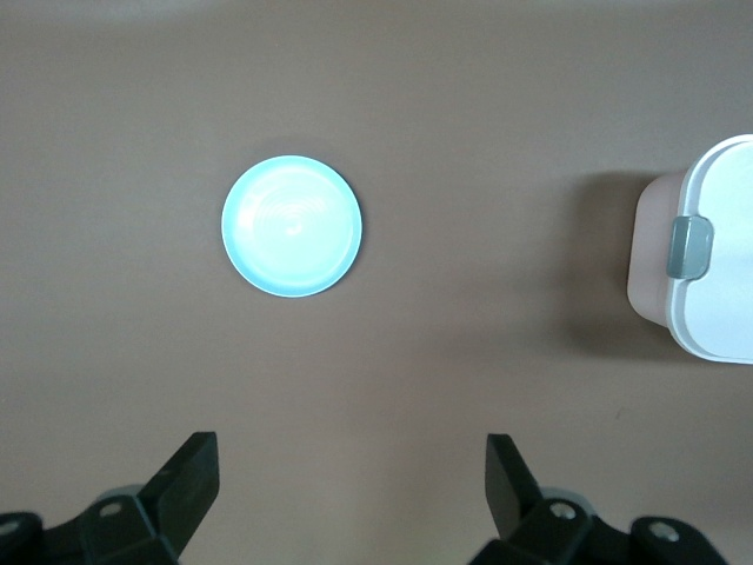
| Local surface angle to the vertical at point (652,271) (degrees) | 9 |
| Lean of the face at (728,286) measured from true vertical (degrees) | 88 |
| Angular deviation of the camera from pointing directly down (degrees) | 6 |
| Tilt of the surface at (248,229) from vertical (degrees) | 82 |
